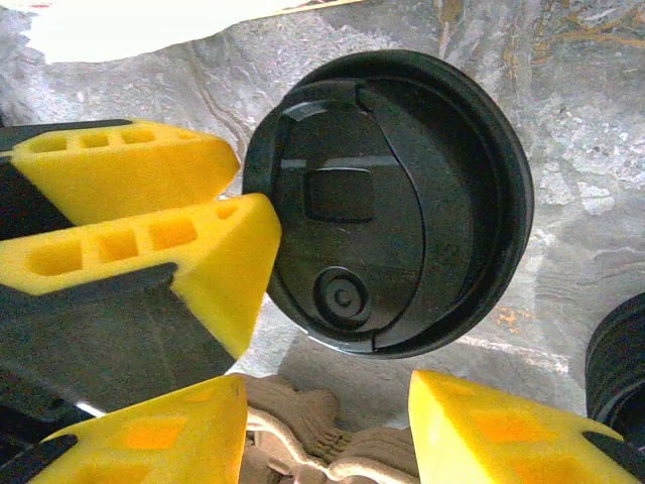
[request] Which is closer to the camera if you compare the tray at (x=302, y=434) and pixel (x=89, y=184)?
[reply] pixel (x=89, y=184)
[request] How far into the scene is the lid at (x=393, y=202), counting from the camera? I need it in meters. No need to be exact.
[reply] about 0.09m
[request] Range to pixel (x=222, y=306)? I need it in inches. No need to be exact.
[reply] about 4in
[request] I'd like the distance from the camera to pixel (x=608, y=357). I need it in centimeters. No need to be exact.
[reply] about 16cm
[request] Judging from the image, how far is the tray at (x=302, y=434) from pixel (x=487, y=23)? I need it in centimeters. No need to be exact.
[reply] about 23cm
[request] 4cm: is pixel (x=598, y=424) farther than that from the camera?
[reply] yes
